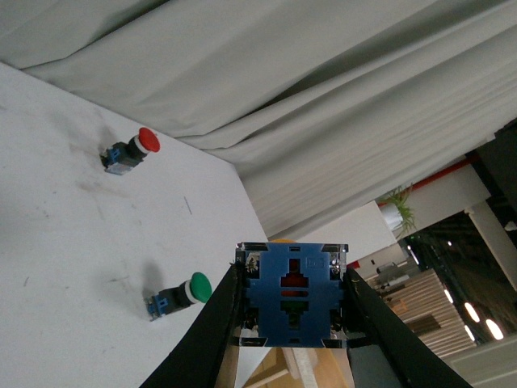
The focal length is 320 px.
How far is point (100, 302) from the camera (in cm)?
33.7
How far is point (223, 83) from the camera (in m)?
0.556
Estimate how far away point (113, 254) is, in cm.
38.8
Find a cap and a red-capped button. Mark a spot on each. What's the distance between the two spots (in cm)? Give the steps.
Cap: at (199, 283), depth ≈ 38.7 cm
Red-capped button: at (148, 137), depth ≈ 44.0 cm
Gap across the image ≈ 20.2 cm
Depth gap = 44.0 − 38.7 = 5.3 cm
Total distance = √(gap across the image² + depth gap²) = √(20.2² + 5.3²) = 20.9 cm
